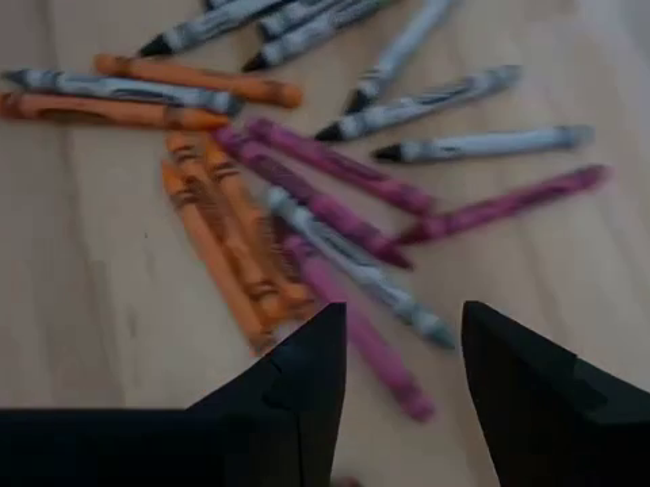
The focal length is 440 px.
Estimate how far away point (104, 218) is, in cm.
16.6
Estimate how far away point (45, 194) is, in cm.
16.6
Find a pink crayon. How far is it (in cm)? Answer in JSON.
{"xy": [440, 225], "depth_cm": 16.8}
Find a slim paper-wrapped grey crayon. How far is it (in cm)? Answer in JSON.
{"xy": [39, 80], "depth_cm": 17.1}
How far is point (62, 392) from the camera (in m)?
0.149
